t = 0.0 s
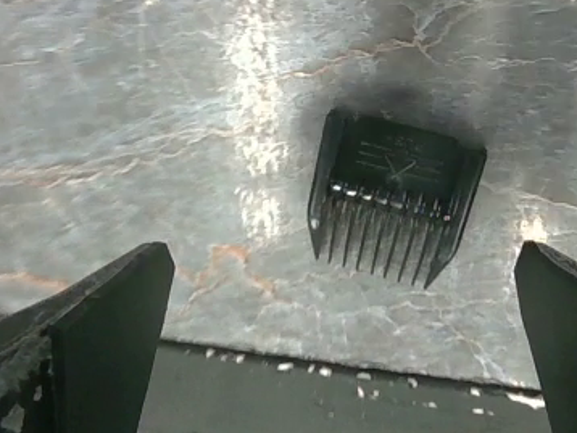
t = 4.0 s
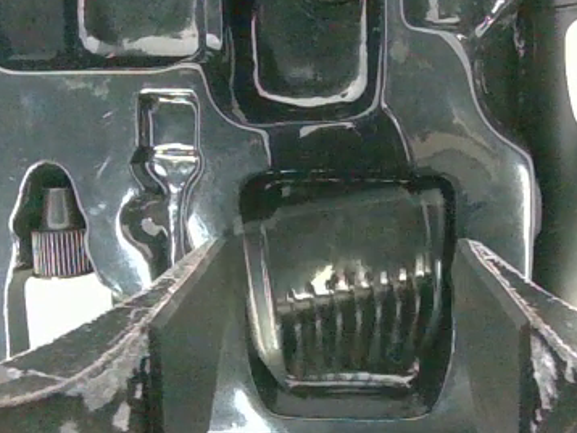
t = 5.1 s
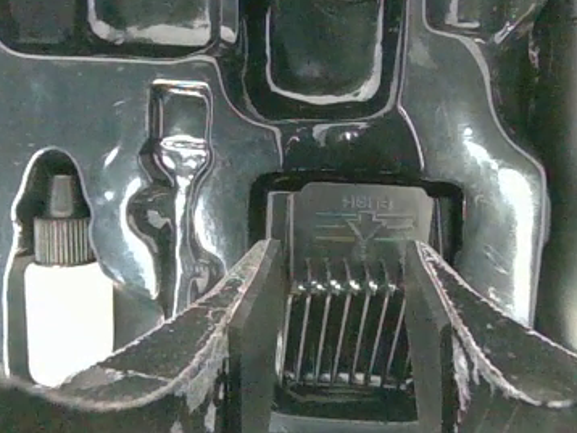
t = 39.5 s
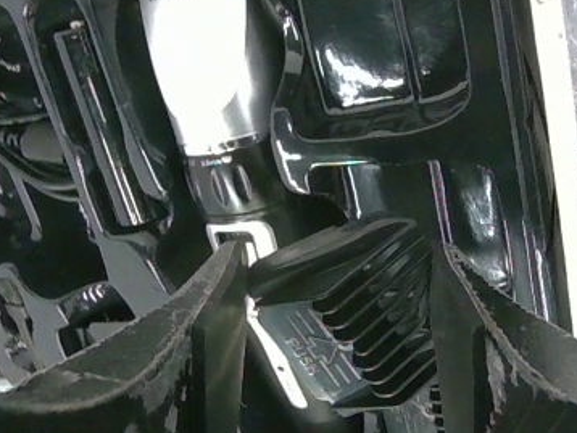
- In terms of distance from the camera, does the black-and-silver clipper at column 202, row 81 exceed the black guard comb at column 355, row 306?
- Yes.
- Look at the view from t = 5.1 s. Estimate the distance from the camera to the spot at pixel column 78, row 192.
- Roughly 16.1 centimeters.
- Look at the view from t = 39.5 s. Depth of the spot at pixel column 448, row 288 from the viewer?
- Roughly 12.2 centimeters.
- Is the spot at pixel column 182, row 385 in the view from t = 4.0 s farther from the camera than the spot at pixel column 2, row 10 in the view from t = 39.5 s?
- No.
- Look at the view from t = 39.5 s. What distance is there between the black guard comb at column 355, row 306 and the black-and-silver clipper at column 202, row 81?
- Roughly 8.4 centimeters.
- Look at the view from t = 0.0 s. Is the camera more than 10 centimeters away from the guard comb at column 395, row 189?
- Yes.
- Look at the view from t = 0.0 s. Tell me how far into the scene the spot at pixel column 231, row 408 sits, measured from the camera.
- Roughly 25.0 centimeters.
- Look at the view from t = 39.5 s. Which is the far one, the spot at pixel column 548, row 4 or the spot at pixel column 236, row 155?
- The spot at pixel column 236, row 155.
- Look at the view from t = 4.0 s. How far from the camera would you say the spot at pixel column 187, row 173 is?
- Roughly 15.7 centimeters.
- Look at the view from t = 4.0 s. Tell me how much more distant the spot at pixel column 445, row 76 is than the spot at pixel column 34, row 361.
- Roughly 5.7 centimeters.
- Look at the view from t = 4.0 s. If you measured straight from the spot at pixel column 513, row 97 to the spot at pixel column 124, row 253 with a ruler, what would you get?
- Roughly 10.3 centimeters.
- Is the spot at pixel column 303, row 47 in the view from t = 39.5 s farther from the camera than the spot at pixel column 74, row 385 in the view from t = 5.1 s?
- Yes.
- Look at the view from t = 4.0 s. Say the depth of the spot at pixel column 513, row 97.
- Roughly 14.7 centimeters.
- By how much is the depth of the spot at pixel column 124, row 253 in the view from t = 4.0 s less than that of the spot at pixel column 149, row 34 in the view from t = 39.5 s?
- 2.9 centimeters.
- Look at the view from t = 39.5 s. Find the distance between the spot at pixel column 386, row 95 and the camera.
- Roughly 17.4 centimeters.
